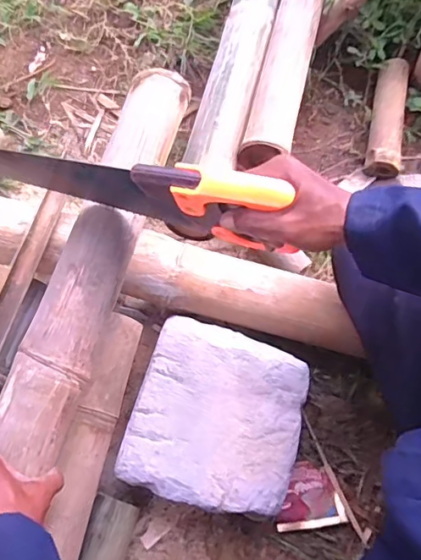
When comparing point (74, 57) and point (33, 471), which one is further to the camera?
point (74, 57)

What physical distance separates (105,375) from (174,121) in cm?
32.4

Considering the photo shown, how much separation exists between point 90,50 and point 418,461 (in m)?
0.884

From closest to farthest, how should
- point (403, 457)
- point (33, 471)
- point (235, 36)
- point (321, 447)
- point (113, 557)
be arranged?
1. point (403, 457)
2. point (33, 471)
3. point (113, 557)
4. point (321, 447)
5. point (235, 36)

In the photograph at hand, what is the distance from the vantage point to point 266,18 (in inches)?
32.20

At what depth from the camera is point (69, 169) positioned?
0.478 m

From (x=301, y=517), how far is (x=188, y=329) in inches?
10.56

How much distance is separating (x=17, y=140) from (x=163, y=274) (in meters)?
0.435

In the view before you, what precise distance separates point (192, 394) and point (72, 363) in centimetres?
17.2

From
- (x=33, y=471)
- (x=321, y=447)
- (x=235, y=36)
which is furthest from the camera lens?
(x=235, y=36)

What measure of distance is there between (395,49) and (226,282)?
56.3 centimetres

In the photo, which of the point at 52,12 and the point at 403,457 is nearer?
the point at 403,457

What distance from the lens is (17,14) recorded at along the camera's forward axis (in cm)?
94.5

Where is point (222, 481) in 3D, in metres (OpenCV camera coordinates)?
(0.011, 0.224, 0.581)

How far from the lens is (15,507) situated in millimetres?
413

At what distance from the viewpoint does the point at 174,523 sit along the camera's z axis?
65.3cm

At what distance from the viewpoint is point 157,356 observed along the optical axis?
624mm

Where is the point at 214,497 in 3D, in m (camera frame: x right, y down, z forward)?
(0.003, 0.239, 0.576)

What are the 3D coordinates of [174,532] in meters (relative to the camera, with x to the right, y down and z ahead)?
(-0.047, 0.312, 0.646)

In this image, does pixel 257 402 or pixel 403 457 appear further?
pixel 257 402

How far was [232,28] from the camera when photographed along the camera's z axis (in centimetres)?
81.4

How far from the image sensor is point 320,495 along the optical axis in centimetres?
67.4

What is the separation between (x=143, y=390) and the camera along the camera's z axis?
1.981ft
